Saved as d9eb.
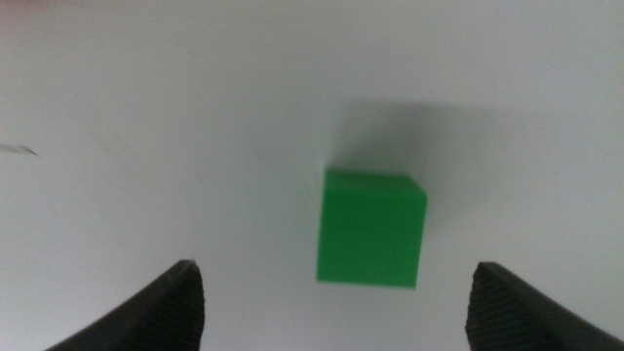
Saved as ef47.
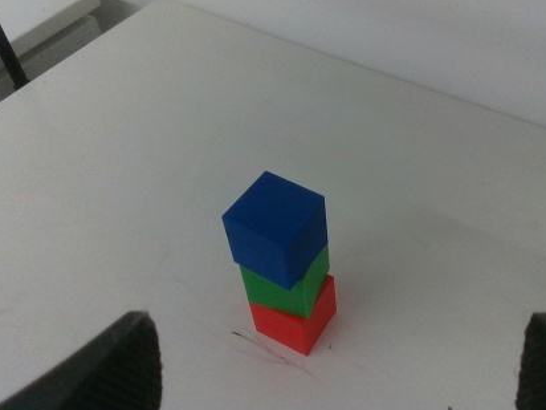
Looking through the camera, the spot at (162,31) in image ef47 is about 84.2 cm away.
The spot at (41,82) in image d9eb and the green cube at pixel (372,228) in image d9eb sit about 19.0 cm from each other.
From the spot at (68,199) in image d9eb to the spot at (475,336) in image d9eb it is 22.5 cm.
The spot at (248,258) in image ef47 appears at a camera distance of 40.5 cm.
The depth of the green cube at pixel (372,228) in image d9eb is 19.6 cm.
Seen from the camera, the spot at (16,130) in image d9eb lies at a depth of 24.2 cm.
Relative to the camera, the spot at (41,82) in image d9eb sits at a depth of 23.7 cm.
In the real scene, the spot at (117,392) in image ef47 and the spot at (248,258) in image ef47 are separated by 30.8 cm, point to point.
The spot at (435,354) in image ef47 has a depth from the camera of 46.9 cm.
